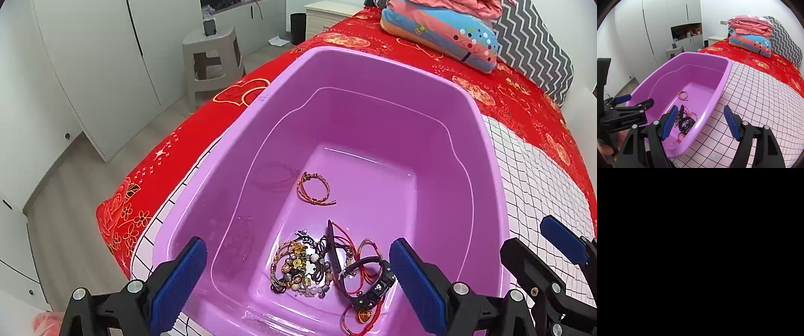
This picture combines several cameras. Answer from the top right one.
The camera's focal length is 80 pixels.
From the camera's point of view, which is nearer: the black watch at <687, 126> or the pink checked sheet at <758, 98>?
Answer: The nearer one is the black watch.
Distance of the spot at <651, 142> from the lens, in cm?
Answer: Roughly 4.8 cm.
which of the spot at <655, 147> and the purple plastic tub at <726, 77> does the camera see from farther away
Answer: The purple plastic tub at <726, 77>, I'd say.
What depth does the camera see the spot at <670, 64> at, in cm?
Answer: It's roughly 32.3 cm from the lens.
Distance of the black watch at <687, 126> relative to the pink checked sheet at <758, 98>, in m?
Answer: Close to 0.402 m.
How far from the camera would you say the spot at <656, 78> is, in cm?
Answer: It's about 27.5 cm away.
